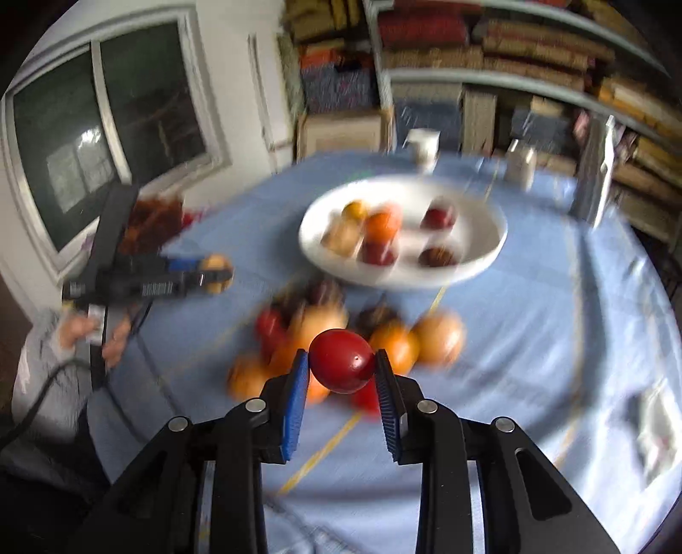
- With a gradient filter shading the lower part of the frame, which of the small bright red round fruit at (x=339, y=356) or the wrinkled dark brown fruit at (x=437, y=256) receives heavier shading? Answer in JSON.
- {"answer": "the small bright red round fruit"}
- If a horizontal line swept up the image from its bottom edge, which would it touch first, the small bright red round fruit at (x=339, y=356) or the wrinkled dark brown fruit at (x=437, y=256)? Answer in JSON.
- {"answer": "the small bright red round fruit"}
